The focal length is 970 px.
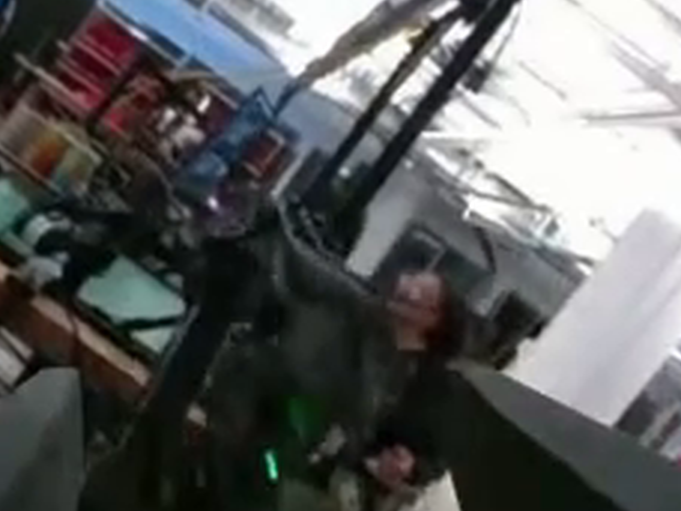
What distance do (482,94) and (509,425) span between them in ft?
18.506

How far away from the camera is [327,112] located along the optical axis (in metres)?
5.405

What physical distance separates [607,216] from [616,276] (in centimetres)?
41.2

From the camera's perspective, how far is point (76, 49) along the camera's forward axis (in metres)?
5.409

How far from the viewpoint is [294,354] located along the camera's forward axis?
1.742ft

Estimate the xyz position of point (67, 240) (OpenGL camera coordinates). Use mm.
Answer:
(-488, 27, -1674)

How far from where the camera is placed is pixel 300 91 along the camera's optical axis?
536.2cm

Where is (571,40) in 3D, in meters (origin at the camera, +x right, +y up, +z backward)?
(1.205, 1.148, -5.386)

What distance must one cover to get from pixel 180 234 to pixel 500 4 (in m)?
0.909

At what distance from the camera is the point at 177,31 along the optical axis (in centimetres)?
542.2

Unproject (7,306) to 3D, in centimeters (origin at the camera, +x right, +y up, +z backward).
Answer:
(-60.7, -9.3, -169.7)

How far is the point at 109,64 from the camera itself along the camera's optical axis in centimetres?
540.3

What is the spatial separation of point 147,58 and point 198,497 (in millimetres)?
5117

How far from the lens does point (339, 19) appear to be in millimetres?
5385

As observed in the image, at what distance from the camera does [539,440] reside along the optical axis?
89 mm

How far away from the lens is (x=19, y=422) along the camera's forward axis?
0.084 metres
